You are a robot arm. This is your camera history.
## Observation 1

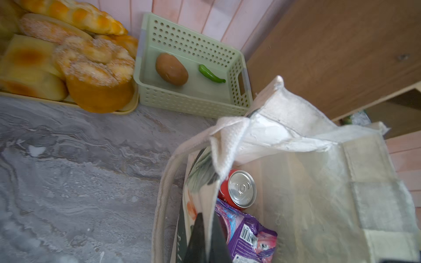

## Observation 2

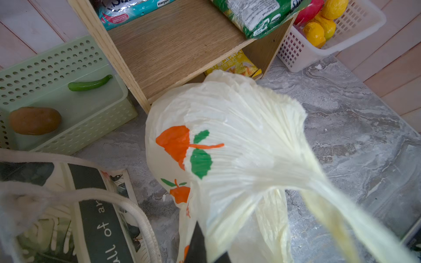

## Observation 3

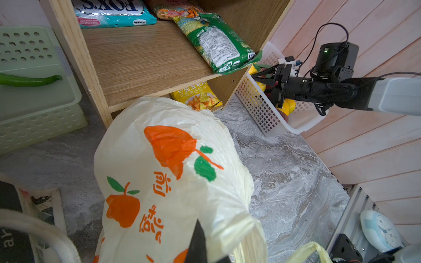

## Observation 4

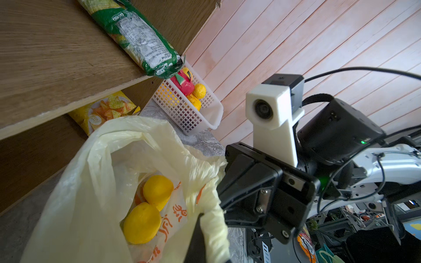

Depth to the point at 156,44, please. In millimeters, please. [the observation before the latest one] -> 259 mm.
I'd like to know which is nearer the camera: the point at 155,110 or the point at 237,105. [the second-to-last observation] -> The point at 155,110.
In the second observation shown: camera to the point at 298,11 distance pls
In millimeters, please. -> 235 mm.
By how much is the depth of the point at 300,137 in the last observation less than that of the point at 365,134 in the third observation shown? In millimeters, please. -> 270 mm.
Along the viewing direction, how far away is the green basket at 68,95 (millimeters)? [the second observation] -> 387 mm.
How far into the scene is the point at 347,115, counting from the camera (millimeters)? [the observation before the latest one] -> 490 mm.
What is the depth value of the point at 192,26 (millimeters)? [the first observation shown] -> 417 mm.
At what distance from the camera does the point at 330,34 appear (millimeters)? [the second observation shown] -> 442 mm.
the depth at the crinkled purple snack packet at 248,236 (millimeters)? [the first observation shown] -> 188 mm.
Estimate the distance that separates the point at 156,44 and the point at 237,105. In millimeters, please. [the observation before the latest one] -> 324 mm.
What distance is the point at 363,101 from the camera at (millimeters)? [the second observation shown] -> 412 mm.
